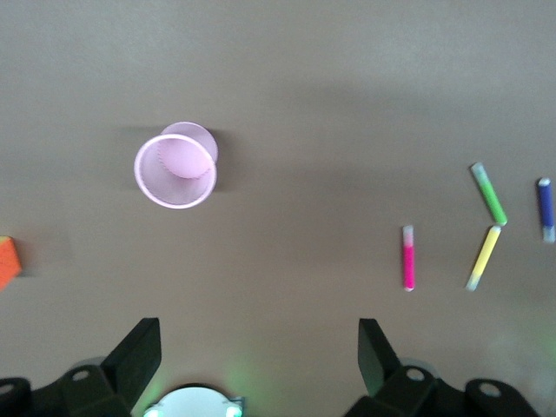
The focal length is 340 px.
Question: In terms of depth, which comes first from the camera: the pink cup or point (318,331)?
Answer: The pink cup, by the look of it.

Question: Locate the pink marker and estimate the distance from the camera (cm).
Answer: (407,257), 58.6 centimeters

